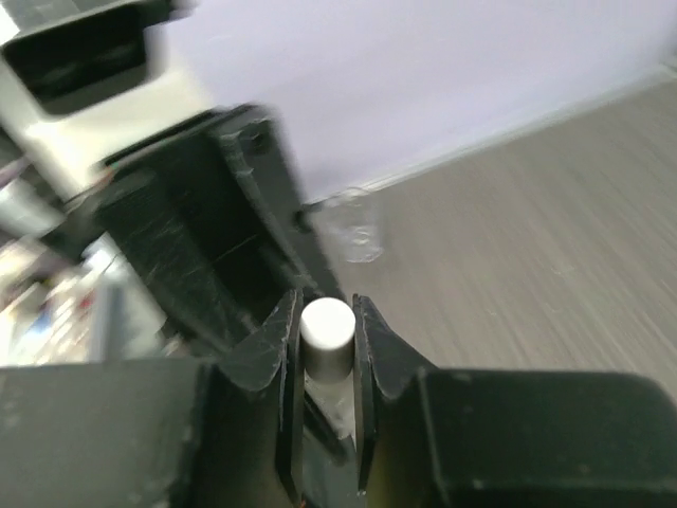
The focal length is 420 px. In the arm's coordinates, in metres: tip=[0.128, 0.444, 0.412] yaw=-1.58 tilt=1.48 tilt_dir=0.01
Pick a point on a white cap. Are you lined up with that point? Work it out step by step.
White cap: pixel (328, 318)
Spot straight below the gripper: (423, 462)
Error right in the picture ≈ 0.007 m, after correcting for the viewing angle (in raw pixels, the point is left of the landing spot)
Error up in the picture ≈ -0.021 m, after correcting for the viewing angle (in raw pixels, the point is above the landing spot)
Picture right, in the arm's axes = (cos(yaw), sin(yaw)) = (cos(-1.58), sin(-1.58)) = (-0.009, -1.000)
Picture up, in the arm's axes = (-sin(yaw), cos(yaw)) = (1.000, -0.009)
Move = error right * picture right + error up * picture up = 0.007 * (-0.009, -1.000) + (-0.021) * (1.000, -0.009) = (-0.021, -0.007) m
Target = tip + move = (0.128, 0.444) + (-0.021, -0.007) = (0.107, 0.437) m
Distance to move = sqrt((-0.021)^2 + (-0.007)^2) = 0.022 m
Lined up (within 0.02 m)? 0.022 >= 0.02, so no
